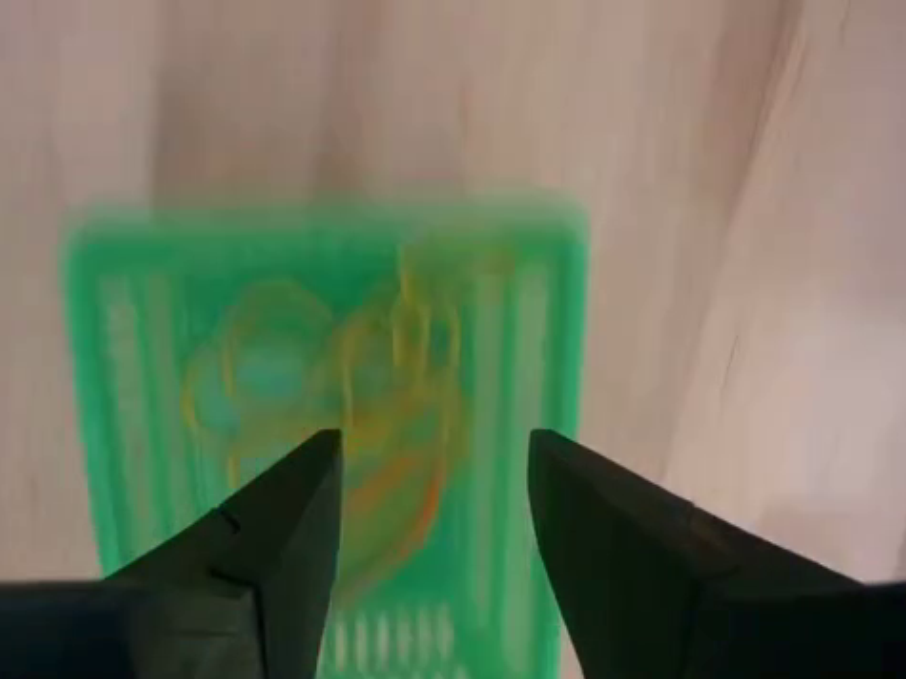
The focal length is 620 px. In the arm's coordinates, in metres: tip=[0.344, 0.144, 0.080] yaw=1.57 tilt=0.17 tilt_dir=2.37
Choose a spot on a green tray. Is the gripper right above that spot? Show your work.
Green tray: at (378, 321)
Going straight down, the gripper lands at: (388, 342)
Offset right in the image ≈ -0.003 m
Offset up in the image ≈ 0.006 m
Image right, in the arm's axes = (cos(yaw), sin(yaw)) = (cos(1.57), sin(1.57)) = (0.001, 1.000)
Image up, in the arm's axes = (-sin(yaw), cos(yaw)) = (-1.000, 0.001)
Move = offset right × image right + offset up × image up = -0.003 × (0.001, 1.000) + 0.006 × (-1.000, 0.001) = (-0.006, -0.003) m
Target = tip + move = (0.344, 0.144) + (-0.006, -0.003) = (0.338, 0.141) m
Distance to move = √((-0.006)² + (-0.003)²) = 0.007 m
Lined up (within 0.02 m)? 0.007 < 0.02, so yes
